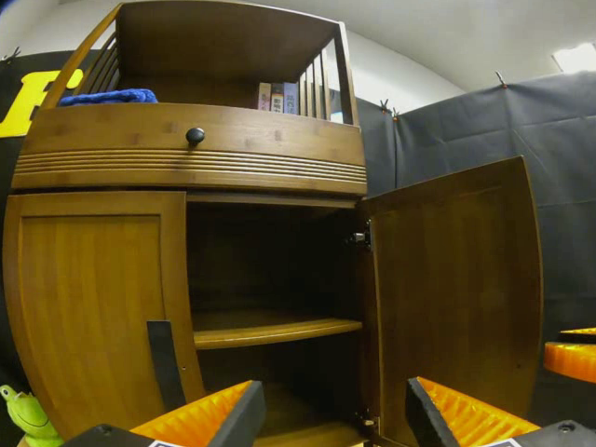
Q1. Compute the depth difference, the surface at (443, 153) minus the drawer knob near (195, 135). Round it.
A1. Approximately 78 cm

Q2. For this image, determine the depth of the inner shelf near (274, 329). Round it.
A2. Approximately 44 cm

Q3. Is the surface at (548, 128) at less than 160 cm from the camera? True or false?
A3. True

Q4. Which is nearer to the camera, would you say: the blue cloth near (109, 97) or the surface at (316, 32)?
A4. The blue cloth near (109, 97)

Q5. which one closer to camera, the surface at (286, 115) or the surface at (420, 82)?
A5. The surface at (286, 115)

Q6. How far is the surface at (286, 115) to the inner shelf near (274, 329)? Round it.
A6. Approximately 40 cm

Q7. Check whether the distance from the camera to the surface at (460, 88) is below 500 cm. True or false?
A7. True

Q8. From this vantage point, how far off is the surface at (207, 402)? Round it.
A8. Approximately 11 cm

